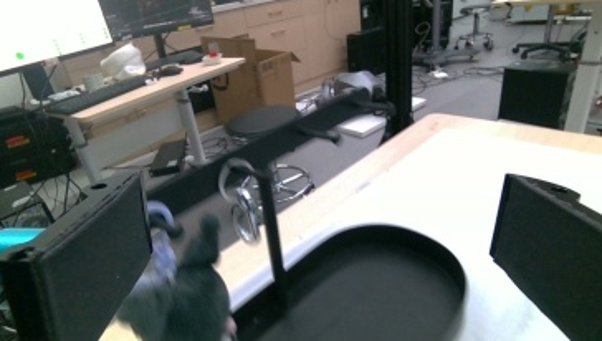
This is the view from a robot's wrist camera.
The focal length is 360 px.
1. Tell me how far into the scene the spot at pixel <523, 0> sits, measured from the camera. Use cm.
171.9
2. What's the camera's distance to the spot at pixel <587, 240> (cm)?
6.9
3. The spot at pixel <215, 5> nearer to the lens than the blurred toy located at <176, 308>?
No.
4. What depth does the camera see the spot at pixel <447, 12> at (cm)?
395.3
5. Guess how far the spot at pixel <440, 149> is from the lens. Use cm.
61.8
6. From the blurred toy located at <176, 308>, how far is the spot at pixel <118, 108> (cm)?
114.9
